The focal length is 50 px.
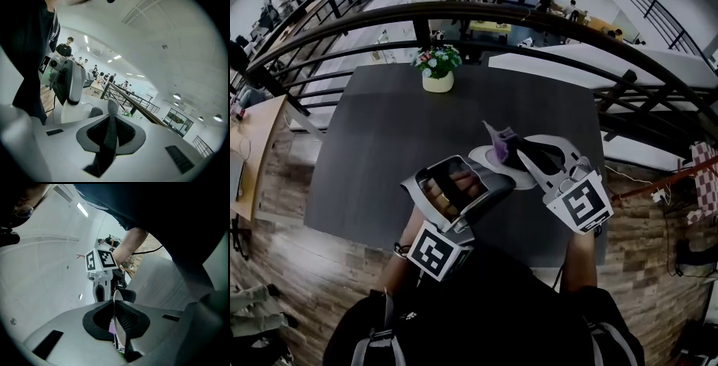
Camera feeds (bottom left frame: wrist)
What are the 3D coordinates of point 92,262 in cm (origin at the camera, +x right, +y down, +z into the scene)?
(-5.7, -3.1, 13.7)

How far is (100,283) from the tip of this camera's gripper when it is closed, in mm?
80

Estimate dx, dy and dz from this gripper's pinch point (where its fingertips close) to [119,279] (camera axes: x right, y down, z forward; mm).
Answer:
(10, -35, 72)

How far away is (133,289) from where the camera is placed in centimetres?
55.0

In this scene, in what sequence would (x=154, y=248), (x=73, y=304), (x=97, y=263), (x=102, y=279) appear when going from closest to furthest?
(x=97, y=263), (x=102, y=279), (x=154, y=248), (x=73, y=304)

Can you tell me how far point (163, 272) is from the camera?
0.286 metres

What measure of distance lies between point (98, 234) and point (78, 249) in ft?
5.789

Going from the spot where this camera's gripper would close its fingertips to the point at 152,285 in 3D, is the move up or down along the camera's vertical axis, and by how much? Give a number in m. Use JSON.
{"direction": "down", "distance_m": 0.031}

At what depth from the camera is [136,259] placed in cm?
211.3

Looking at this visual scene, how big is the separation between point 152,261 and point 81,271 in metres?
4.574

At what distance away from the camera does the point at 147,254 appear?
493 mm

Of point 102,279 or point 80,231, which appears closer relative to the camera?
point 102,279

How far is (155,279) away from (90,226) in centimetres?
450.5

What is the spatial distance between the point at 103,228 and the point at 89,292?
5.748 m

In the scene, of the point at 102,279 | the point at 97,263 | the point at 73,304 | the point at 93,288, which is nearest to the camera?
the point at 97,263

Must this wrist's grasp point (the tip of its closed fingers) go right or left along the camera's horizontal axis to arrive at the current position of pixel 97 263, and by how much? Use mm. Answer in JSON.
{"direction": "left", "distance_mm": 49}

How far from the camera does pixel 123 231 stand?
10.695 feet

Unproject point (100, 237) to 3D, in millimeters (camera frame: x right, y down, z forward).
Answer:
(-961, -2487, 3206)

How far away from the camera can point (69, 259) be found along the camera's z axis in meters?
2.935

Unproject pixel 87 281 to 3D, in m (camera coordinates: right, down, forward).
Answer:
(-2.423, 0.757, 4.663)

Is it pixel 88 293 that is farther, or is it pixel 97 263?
pixel 88 293

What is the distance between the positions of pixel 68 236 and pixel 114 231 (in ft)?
9.351

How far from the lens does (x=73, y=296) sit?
4.109 m

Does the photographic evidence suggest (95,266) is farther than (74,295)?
No

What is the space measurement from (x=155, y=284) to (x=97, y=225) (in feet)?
14.618

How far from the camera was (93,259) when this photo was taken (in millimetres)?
132

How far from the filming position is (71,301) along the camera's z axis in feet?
12.376
